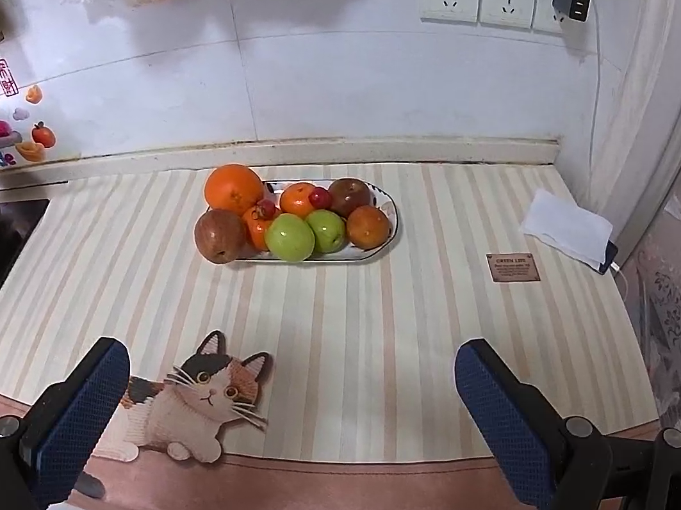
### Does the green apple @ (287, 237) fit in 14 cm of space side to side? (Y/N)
Y

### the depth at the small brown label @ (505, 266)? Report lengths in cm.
48.4 cm

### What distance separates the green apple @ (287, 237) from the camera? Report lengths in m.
0.476 m

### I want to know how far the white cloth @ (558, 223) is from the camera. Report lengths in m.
0.502 m

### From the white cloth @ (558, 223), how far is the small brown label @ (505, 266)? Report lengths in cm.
12.9 cm

